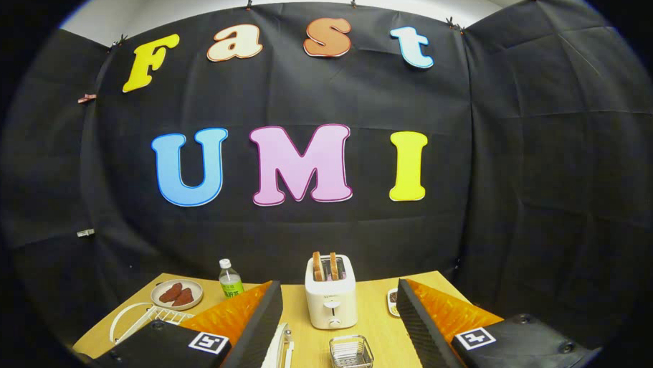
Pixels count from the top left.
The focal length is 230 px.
### What is the true 3D distance from the white toaster @ (330, 290) to the small bottle @ (229, 278)? I need it in centimetres. No need to be exact. Don't use digits.
twenty-seven centimetres

### Please tell me the depth of the white toaster @ (330, 290) as seen from the camera. I need it in centimetres. No need to be exact. Don't use digits.
forty-eight centimetres

### Tell me the distance from the viewpoint to the small bottle @ (229, 278). I need it in centimetres. No need to be exact. Don't use digits.
fifty-three centimetres

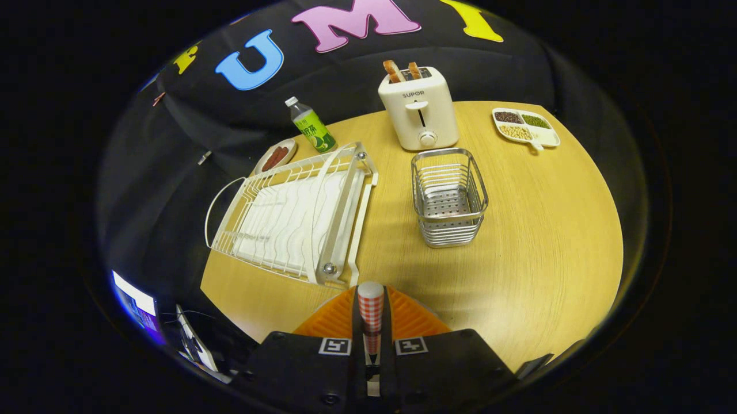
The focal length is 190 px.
### What is the true 3D distance from the spoon @ (371, 310) to pixel (430, 238)? I need it in centimetres. No need to be exact. Don't use digits.
fifteen centimetres

### Please tell me the depth of pixel (221, 253) as seen from the camera. I need it in centimetres. No need to be exact. Don't use digits.
forty-six centimetres

### Tell me the distance from the viewpoint to pixel (397, 112). I need it in centimetres. No need to be exact. Don't use digits.
twenty-seven centimetres

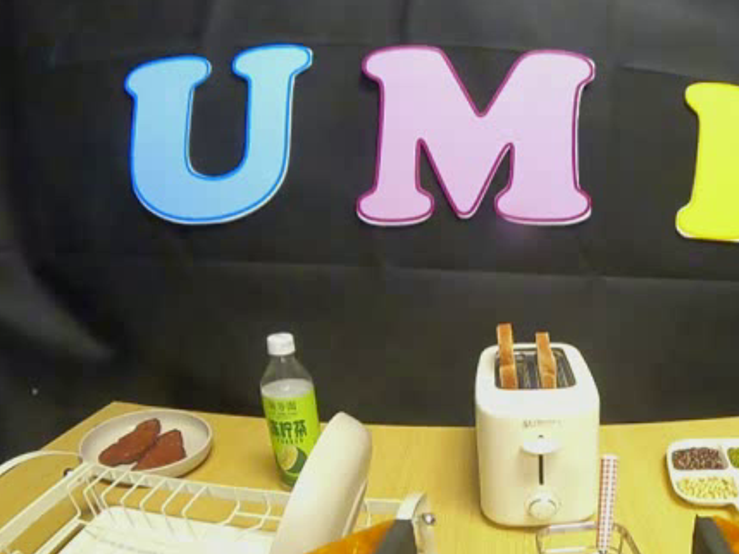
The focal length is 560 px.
### What is the true 3D distance from pixel (576, 262) to pixel (484, 240)? I need it in centimetres. No need to be exact. Don't use digits.
fifteen centimetres

### Please tell me the depth of pixel (576, 262) as seen from the camera. I need it in centimetres. No need to be exact. Don't use digits.
eighty-one centimetres

### Tell me the distance from the viewpoint to pixel (527, 420). I need it in centimetres. No need to be exact. Don't use digits.
forty-eight centimetres

